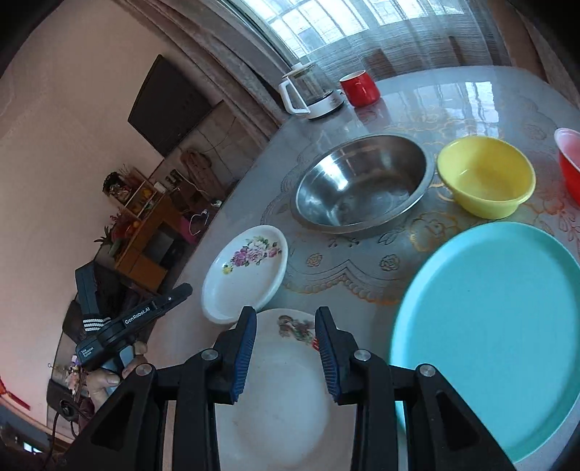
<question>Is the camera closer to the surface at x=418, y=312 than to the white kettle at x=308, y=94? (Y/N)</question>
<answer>Y</answer>
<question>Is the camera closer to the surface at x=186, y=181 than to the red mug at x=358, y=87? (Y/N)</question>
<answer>N</answer>
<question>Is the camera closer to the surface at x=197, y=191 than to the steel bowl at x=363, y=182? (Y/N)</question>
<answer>N</answer>
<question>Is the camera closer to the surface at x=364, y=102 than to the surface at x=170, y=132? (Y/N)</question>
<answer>Y</answer>
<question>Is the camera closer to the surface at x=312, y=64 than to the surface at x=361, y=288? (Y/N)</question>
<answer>N</answer>
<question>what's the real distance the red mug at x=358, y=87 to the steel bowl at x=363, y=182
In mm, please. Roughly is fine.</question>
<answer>335 mm</answer>
